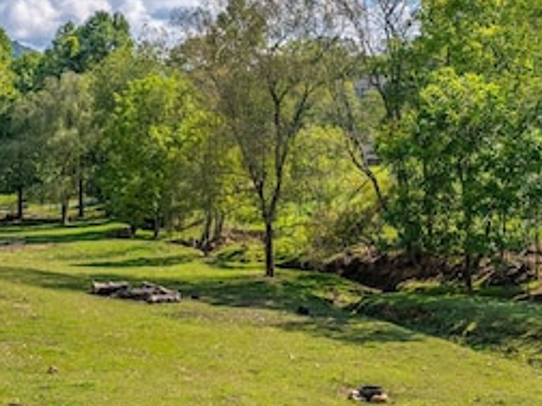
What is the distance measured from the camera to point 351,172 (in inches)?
2238

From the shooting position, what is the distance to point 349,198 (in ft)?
181

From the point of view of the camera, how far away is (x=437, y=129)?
43.7m

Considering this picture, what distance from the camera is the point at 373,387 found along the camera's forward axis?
23.1 metres

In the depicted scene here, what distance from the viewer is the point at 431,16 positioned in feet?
165

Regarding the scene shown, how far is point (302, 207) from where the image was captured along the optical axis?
186 feet

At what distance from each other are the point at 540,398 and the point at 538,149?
2087cm

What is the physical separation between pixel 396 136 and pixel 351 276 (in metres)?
13.7

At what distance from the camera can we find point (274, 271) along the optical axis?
5325 centimetres

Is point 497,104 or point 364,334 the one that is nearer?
point 364,334

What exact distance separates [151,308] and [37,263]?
65.2 feet

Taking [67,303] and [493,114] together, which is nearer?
[67,303]

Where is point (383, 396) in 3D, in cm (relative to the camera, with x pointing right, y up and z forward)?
(289, -489, 2242)

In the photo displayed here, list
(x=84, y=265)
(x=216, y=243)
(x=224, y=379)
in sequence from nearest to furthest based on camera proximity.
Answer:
(x=224, y=379), (x=84, y=265), (x=216, y=243)

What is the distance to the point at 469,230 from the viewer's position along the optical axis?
42.8 meters

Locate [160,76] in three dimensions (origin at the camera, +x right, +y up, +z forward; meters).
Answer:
(-9.72, 11.28, 77.99)

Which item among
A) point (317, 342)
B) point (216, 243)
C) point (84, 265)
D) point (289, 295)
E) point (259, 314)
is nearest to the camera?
point (317, 342)

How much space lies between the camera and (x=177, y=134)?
65.3m

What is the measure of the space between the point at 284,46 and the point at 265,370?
26.3 meters

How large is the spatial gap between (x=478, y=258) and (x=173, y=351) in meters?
26.4

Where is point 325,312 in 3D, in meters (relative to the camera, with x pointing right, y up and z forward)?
(2.47, -4.82, 39.06)

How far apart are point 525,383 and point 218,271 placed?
3012cm

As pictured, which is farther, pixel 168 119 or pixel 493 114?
pixel 168 119
